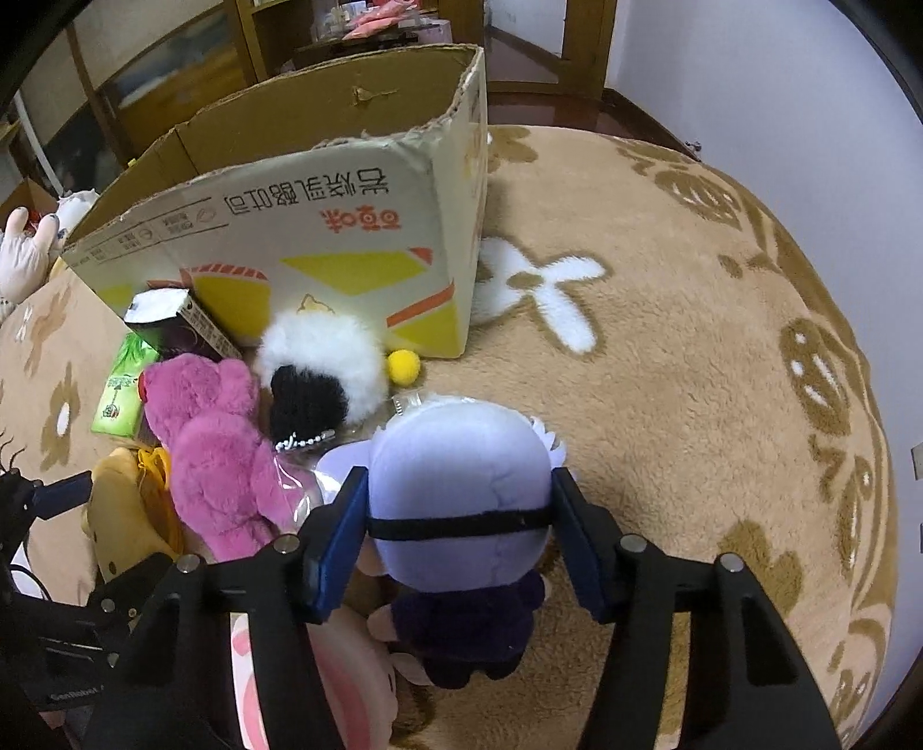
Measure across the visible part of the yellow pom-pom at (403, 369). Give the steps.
Physical size: about 1.7 cm
Endpoints: (403, 349), (403, 387)
Size in the image = 387 - 349 = 38 px
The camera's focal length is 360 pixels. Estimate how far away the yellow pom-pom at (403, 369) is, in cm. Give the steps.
Distance from the camera = focal length * physical size / size in the image = 360 * 1.7 / 38 = 16.1 cm
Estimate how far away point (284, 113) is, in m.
0.17
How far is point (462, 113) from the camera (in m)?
0.09
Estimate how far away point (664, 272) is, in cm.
18.2
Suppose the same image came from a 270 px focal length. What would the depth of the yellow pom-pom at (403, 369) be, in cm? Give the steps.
Distance from the camera = focal length * physical size / size in the image = 270 * 1.7 / 38 = 12.1 cm
